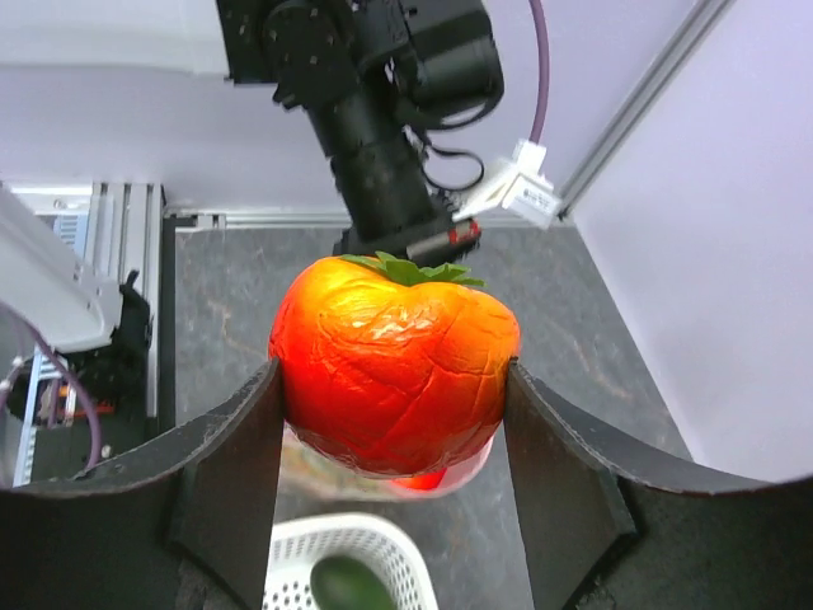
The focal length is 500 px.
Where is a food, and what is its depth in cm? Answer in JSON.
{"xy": [394, 352], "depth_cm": 12.7}
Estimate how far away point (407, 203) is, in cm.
31.8
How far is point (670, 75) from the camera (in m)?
0.750
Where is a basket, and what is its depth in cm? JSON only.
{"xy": [369, 539], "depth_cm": 50.1}
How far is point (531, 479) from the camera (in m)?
0.114
